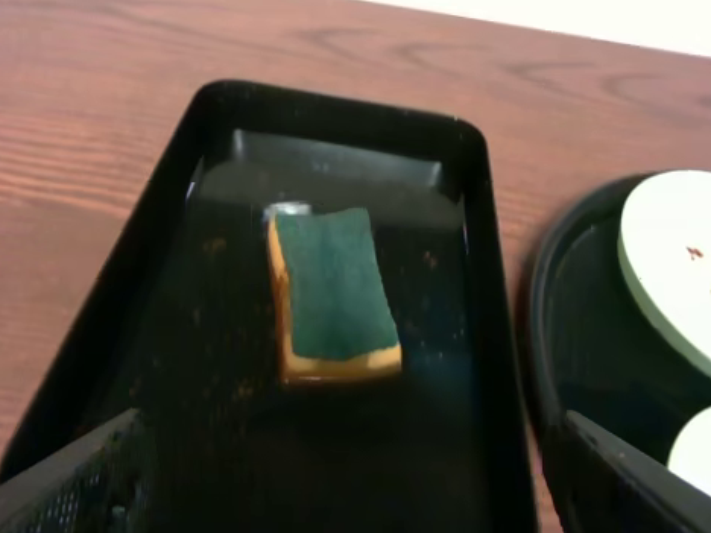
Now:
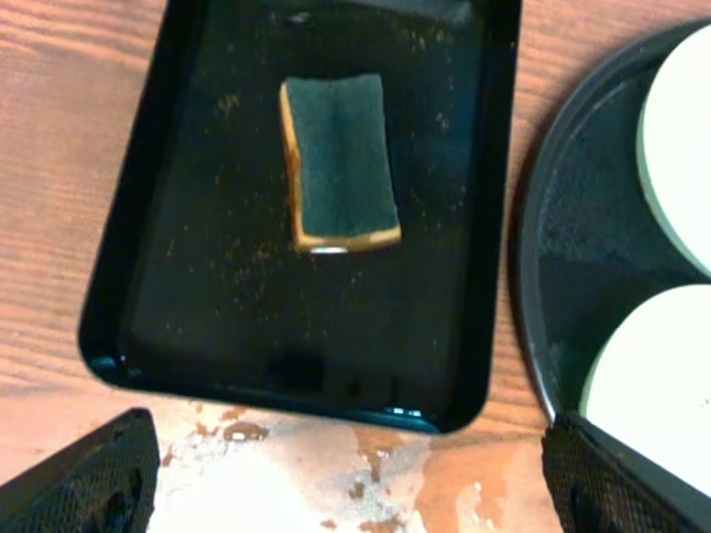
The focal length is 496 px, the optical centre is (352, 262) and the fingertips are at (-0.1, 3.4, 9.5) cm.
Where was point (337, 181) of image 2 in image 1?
[328, 303]
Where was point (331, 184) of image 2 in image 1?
[323, 305]
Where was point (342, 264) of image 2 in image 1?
[337, 397]
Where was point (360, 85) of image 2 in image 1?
[348, 217]
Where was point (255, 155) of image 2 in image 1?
[240, 292]
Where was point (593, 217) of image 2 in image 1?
[601, 348]
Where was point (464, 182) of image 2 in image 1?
[462, 311]
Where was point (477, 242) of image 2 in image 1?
[487, 368]
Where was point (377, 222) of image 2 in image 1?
[375, 340]
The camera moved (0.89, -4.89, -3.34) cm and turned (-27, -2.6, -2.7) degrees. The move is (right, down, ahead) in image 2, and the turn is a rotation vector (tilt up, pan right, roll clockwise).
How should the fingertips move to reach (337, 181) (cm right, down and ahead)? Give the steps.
Match in image 1: (328, 303)
Lens distortion: small
Corrected for the turn = (328, 303) rotated by (27, 2.6, 2.7) degrees = (354, 58)
Shift in y = 58 - 181 = -123 px
Pixels from centre = 58 - 262 = -204 px
Depth = (focal length * move down - pixels from centre * move ahead) / shift = (496 * (-4.89) - (-204) * (-3.34)) / (-123) = (-2425.44 - 681.36) / (-123) = -3106.8 / (-123) = 25.3 cm
Right of the camera = (x - centre x) * depth / focal length = (337 - 352) * 25.3 / 496 = -0.8 cm
Down from the camera = (y - centre y) * depth / focal length = (181 - 262) * 25.3 / 496 = -4.1 cm
Offset = (right, down, depth) - fingertips = (-0.8, -4.1, 25.3) - (-0.1, 3.4, 9.5) = (-0.7, -7.5, 15.8) cm
If I closed now, would that point be between the fingertips? no
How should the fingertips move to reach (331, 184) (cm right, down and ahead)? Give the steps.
Match in image 1: (323, 305)
Lens distortion: small
Corrected for the turn = (323, 305) rotated by (27, 2.6, 2.7) degrees = (348, 60)
Shift in y = 60 - 184 = -124 px
Pixels from centre = 60 - 262 = -202 px
Depth = (focal length * move down - pixels from centre * move ahead) / shift = (496 * (-4.89) - (-202) * (-3.34)) / (-124) = (-2425.44 - 674.68) / (-124) = -3100.12 / (-124) = 25.0 cm
Right of the camera = (x - centre x) * depth / focal length = (331 - 352) * 25.0 / 496 = -1.1 cm
Down from the camera = (y - centre y) * depth / focal length = (184 - 262) * 25.0 / 496 = -3.9 cm
Offset = (right, down, depth) - fingertips = (-1.1, -3.9, 25.0) - (-0.1, 3.4, 9.5) = (-1.0, -7.3, 15.5) cm
If I closed now, would that point be between the fingertips? no
